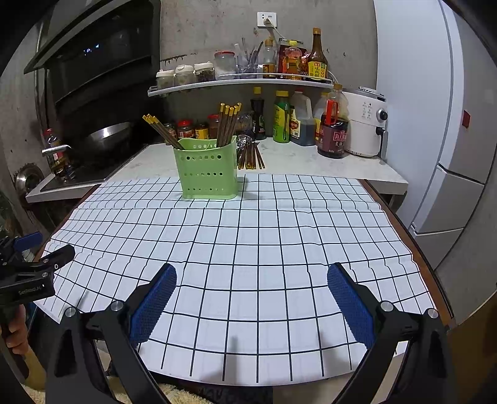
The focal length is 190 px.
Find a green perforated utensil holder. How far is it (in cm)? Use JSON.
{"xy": [207, 167], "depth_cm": 41.2}
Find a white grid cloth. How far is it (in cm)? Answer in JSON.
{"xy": [252, 313], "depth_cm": 23.6}
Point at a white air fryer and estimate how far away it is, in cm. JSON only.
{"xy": [366, 138], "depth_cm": 65.5}
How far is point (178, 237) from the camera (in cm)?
35.2
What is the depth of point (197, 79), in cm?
65.6
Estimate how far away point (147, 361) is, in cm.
16.4
